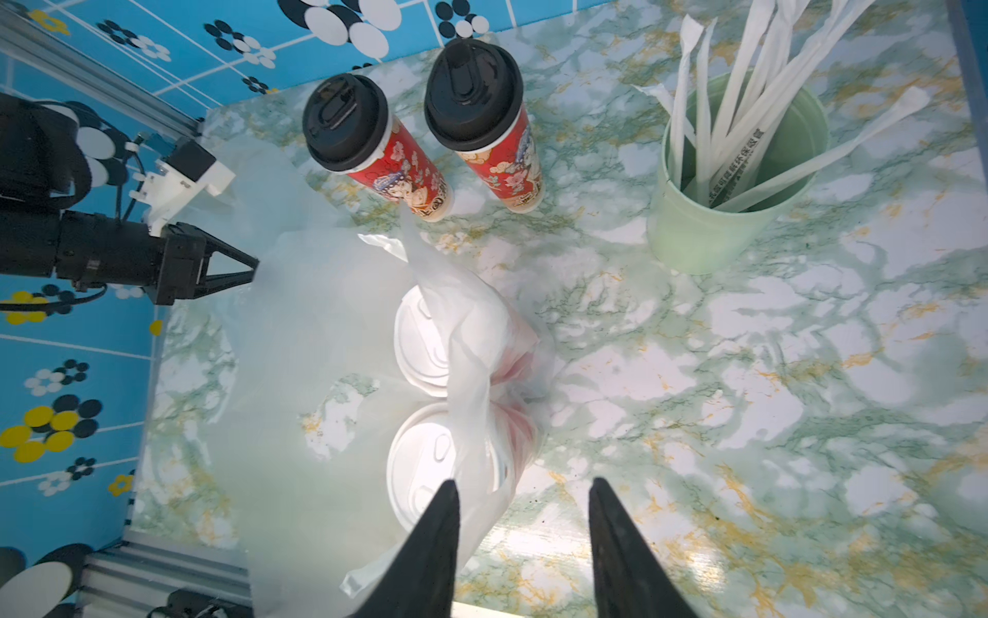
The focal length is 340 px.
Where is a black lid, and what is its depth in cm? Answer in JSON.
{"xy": [475, 86], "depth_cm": 27.9}
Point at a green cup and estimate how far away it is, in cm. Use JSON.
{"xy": [698, 239], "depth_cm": 28.5}
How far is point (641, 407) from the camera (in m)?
0.368
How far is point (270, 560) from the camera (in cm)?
44.9
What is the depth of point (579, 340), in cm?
39.6
